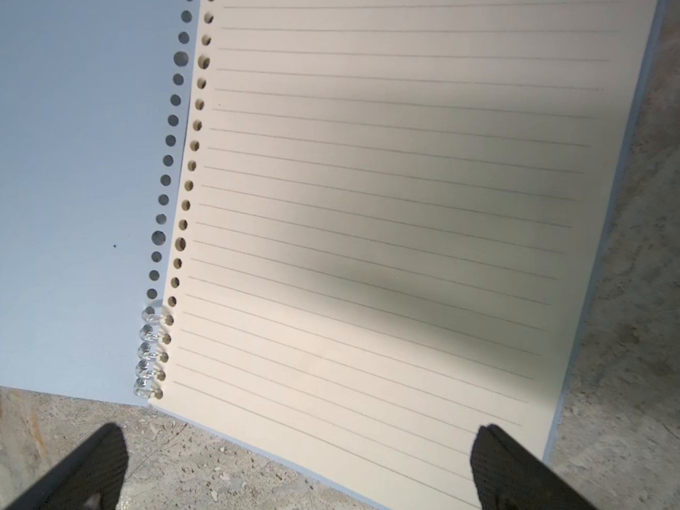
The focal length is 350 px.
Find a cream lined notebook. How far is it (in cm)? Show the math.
Location: (418, 75)
Edge pixels: (185, 152), (597, 251)
Apparent size = √((597 - 185)² + (251 - 152)²) = 424 px
True size ≈ 18.1 cm
Depth = focal length × true size / apparent size = 350 × 18.1 / 424 = 14.9 cm
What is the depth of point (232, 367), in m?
0.180
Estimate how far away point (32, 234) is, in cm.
22.4
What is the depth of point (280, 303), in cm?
16.9
